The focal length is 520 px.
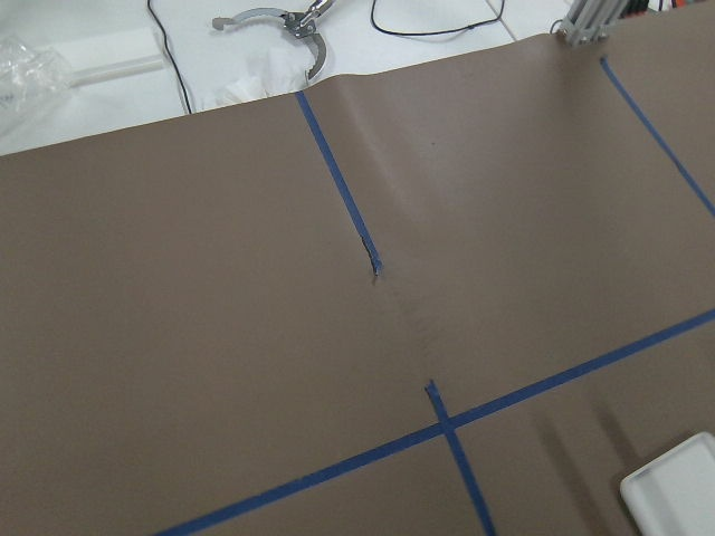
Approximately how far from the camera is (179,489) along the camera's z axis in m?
0.409

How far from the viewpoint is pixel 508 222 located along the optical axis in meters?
0.555

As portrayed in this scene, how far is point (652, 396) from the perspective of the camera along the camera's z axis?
489 millimetres

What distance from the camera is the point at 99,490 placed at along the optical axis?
1.318 feet

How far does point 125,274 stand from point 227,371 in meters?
0.134

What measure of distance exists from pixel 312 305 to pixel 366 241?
88 mm

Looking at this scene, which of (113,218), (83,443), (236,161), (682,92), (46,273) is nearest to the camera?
(83,443)

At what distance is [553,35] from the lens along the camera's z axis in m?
0.691

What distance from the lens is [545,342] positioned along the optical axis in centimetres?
50.1

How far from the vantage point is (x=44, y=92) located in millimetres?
666

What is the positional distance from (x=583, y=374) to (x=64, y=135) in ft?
2.177

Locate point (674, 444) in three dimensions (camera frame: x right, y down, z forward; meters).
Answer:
(0.288, 0.159, 0.471)

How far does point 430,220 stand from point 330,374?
0.640 ft

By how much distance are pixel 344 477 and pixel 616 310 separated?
0.316 meters

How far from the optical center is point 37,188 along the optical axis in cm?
50.6

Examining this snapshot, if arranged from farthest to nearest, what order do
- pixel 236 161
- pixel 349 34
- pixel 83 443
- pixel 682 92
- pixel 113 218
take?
pixel 349 34 → pixel 682 92 → pixel 236 161 → pixel 113 218 → pixel 83 443

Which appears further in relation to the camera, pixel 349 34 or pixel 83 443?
pixel 349 34

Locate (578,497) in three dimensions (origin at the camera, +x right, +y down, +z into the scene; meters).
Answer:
(0.188, 0.193, 0.442)

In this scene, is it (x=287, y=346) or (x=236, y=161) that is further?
(x=236, y=161)

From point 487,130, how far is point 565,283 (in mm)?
202

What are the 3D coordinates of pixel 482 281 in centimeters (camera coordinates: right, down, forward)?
(12.4, 1.1, 52.1)

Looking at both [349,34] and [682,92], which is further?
[349,34]

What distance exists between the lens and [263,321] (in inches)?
18.76
